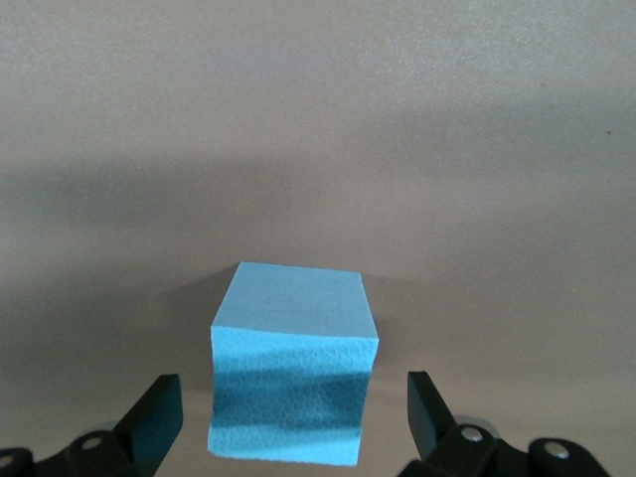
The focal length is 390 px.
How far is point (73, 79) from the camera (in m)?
0.166
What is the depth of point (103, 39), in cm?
16.1
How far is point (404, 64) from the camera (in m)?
0.166
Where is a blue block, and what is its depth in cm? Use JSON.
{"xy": [294, 337], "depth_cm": 13.2}
